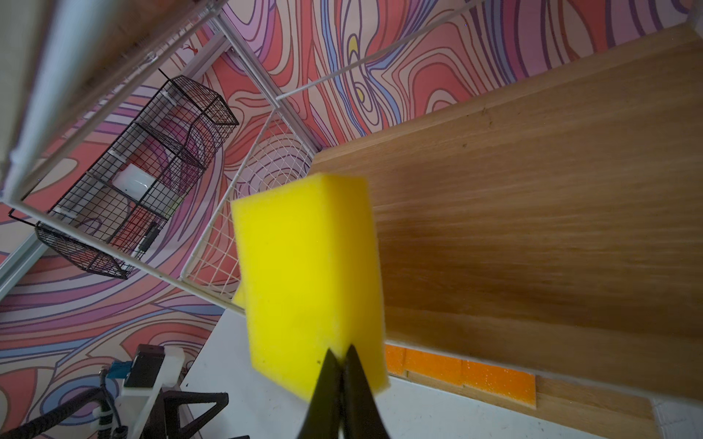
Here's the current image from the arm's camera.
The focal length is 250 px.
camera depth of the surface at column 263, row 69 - 67 cm.
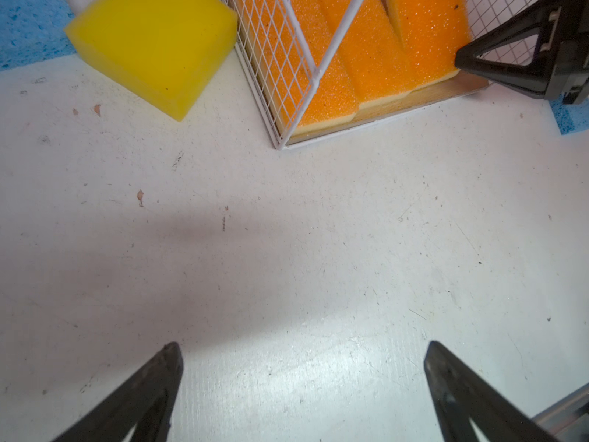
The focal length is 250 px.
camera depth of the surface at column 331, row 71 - 20 cm.
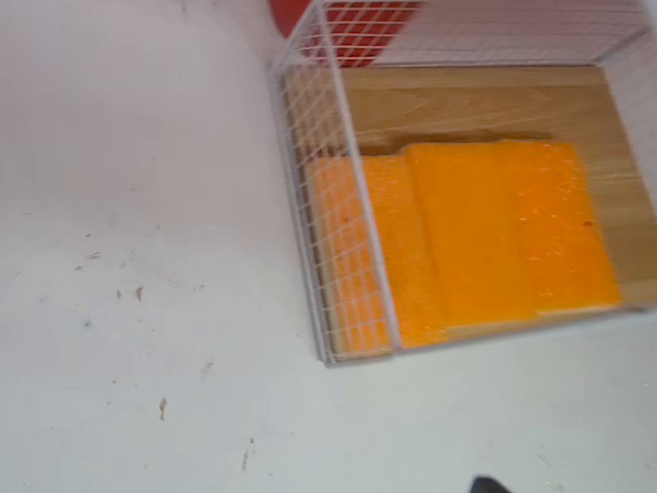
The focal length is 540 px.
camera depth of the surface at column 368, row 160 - 37 cm.
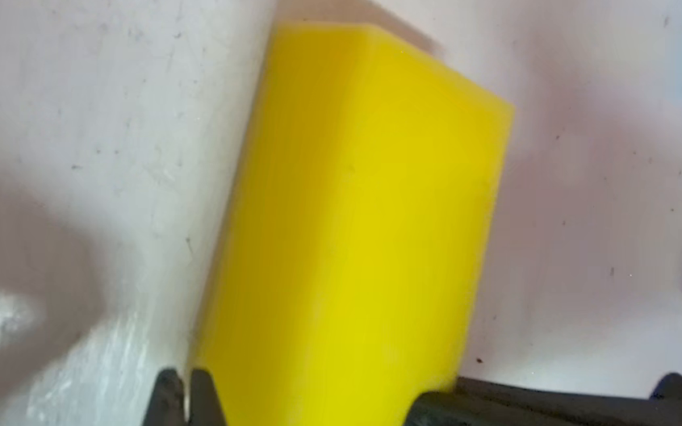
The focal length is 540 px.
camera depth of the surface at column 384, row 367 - 14 cm.
